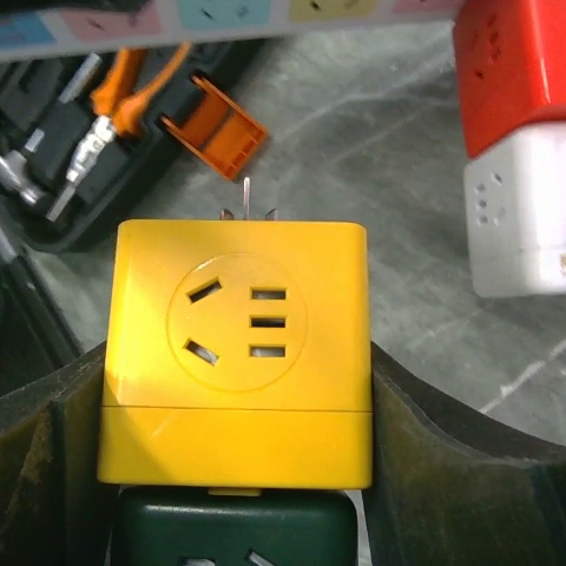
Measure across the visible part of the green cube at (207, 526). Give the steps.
Actual size ≈ 5.0 cm
Opposite edges: (113, 526), (355, 526)
Apparent size = 355 - 113 = 242 px
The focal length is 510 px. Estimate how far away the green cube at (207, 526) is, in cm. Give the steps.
Depth = focal length * actual size / apparent size = 510 * 5.0 / 242 = 10.5 cm
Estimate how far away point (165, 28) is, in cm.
19.5
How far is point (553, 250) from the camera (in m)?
0.174
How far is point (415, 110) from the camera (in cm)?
26.2
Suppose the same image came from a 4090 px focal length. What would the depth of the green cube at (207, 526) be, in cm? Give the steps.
Depth = focal length * actual size / apparent size = 4090 * 5.0 / 242 = 84.5 cm
